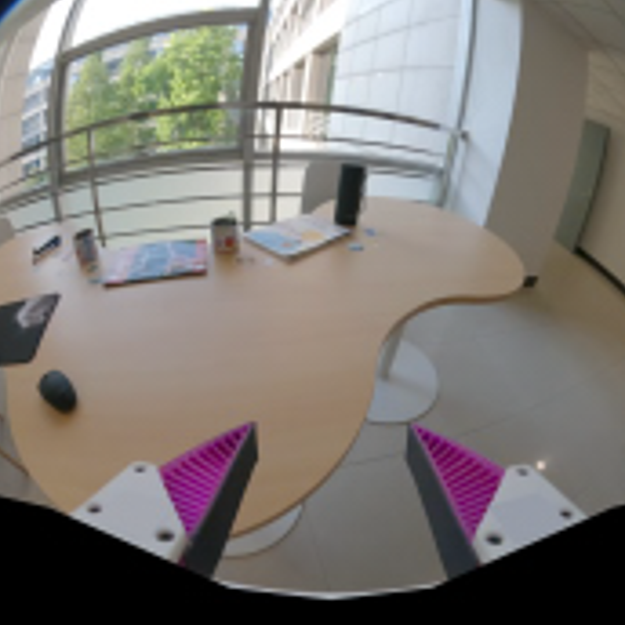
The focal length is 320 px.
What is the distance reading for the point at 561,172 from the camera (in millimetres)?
1747

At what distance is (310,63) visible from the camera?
168.5cm

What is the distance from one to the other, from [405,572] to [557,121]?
9.403 feet

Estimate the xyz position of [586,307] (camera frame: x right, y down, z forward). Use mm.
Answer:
(2742, -53, 2288)

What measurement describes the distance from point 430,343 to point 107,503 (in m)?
1.849

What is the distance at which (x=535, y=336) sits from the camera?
1.869 metres

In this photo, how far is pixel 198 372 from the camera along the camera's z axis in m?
0.490

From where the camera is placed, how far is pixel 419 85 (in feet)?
6.436

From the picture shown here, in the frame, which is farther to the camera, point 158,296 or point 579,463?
point 579,463

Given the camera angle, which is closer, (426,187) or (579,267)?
(426,187)

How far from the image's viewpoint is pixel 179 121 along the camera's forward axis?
5.389ft

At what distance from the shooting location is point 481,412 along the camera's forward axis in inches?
53.49

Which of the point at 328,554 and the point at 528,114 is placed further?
the point at 528,114

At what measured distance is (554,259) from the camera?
10.244 ft

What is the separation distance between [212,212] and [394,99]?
1652mm

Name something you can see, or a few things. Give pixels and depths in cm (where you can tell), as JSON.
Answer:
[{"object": "dark upright box", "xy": [350, 194], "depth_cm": 96.7}, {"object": "light wooden table", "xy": [234, 325], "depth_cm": 59.1}, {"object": "laptop", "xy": [154, 259], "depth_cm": 75.9}, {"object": "small dark mouse", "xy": [59, 386]}, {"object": "dark cup", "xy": [223, 234], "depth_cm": 77.1}]

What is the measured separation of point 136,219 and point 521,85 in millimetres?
2814

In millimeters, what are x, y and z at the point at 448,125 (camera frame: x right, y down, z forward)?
(1041, -1468, 1999)
